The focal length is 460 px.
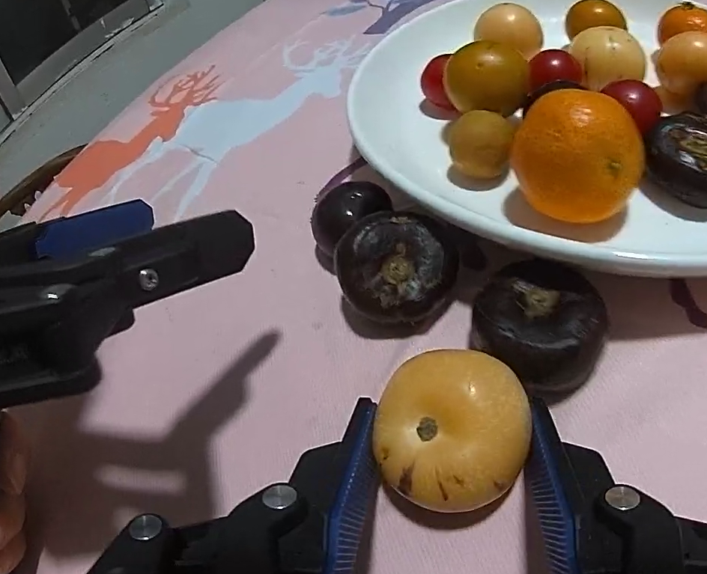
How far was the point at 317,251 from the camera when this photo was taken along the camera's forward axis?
195 mm

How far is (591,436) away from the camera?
11.3cm

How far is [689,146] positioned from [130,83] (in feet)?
4.550

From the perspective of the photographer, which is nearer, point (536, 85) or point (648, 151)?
point (648, 151)

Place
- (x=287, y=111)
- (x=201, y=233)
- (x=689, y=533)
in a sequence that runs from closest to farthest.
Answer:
(x=689, y=533) < (x=201, y=233) < (x=287, y=111)

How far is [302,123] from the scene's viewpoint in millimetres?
271

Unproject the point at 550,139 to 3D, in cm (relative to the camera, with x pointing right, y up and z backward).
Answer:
(5.9, 4.7, -12.8)

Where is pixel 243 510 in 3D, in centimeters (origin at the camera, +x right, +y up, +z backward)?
(-2.2, -4.0, -7.6)

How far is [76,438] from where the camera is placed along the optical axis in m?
0.173

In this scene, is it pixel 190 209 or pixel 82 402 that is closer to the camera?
pixel 82 402

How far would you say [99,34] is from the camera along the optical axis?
1066 millimetres

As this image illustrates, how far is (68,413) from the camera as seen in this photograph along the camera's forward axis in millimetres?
184

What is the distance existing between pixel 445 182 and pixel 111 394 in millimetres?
170

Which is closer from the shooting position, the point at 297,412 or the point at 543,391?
the point at 543,391

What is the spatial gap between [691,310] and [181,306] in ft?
0.675

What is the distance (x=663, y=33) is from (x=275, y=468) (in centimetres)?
28.7

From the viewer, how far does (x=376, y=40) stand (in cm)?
33.0

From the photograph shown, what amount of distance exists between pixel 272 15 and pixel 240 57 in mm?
119

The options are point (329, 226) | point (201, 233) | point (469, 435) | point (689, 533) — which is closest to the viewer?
point (689, 533)

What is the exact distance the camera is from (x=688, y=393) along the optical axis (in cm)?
10.9

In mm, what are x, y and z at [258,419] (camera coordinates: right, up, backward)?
(-34, -45, -154)

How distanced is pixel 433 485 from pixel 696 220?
13.7 cm

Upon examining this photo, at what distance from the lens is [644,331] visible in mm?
127
